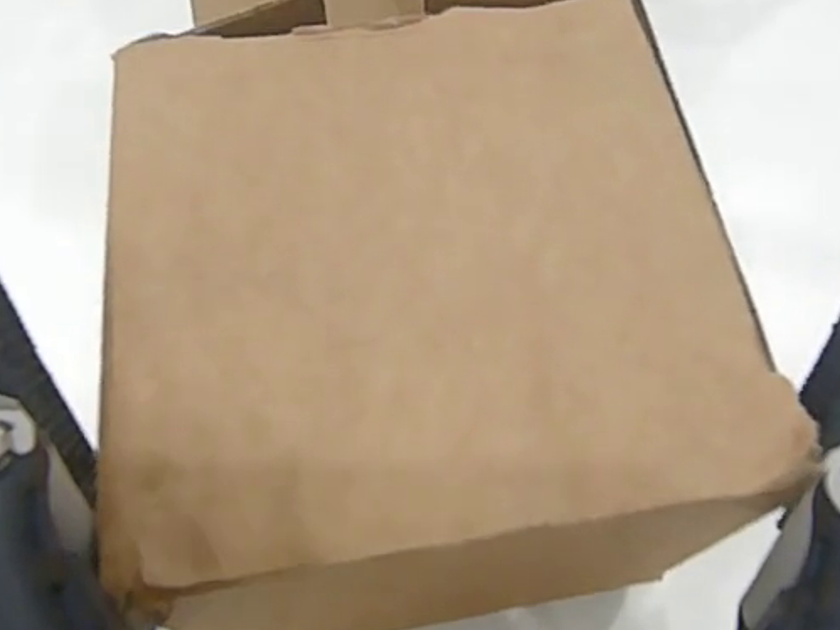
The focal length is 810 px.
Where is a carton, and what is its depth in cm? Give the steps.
Position in the image: (404, 273)
Endpoints: (107, 288), (703, 176)
Span in pixels = √((703 − 107)² + (288 − 176)²) = 606 px
Real span ≈ 7.7 cm
Depth = focal length × real span / span in pixels = 810 × 7.7 / 606 = 10.3 cm
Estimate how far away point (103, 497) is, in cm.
8.5
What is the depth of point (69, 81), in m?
0.222
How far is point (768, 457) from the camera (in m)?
0.090
